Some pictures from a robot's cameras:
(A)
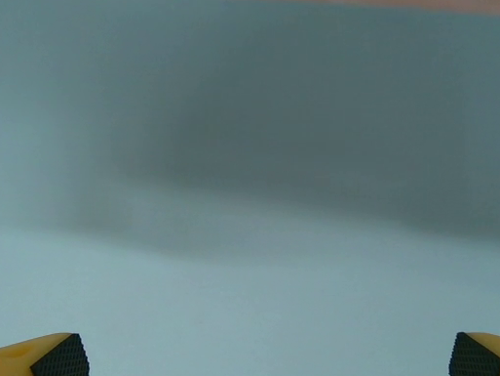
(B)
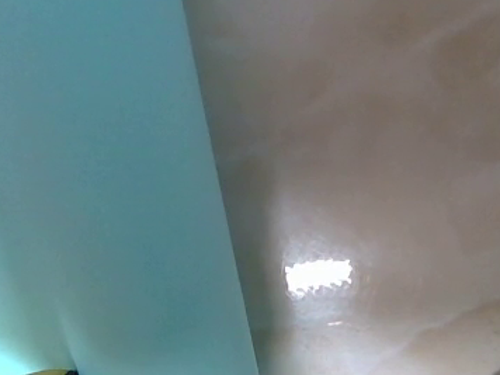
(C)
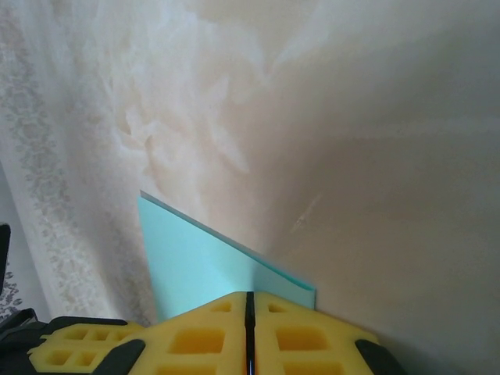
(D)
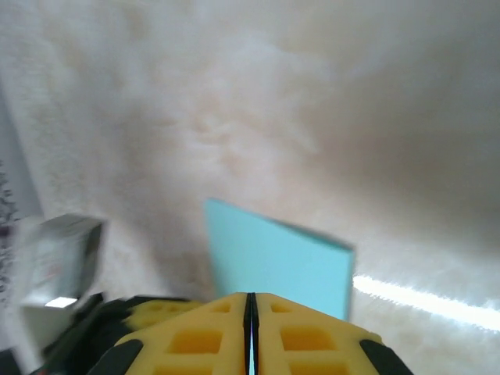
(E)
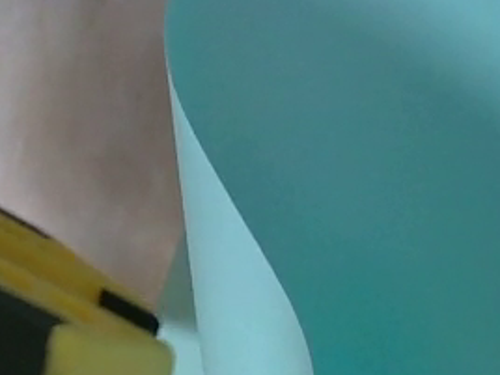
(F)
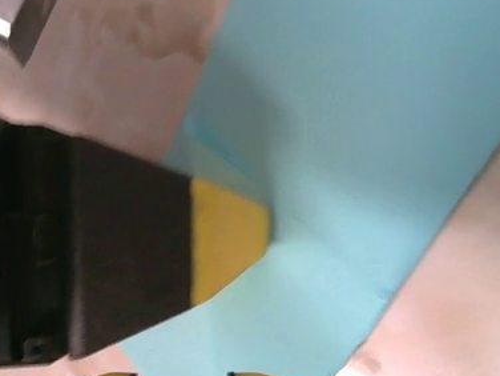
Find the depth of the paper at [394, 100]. Estimated at 15.1 centimetres.
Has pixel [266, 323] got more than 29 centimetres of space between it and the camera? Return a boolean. false
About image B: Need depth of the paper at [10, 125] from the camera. Roughly 8.2 centimetres.
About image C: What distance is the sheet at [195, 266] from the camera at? Estimated at 11.8 centimetres.
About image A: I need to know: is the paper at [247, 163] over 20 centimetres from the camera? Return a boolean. false
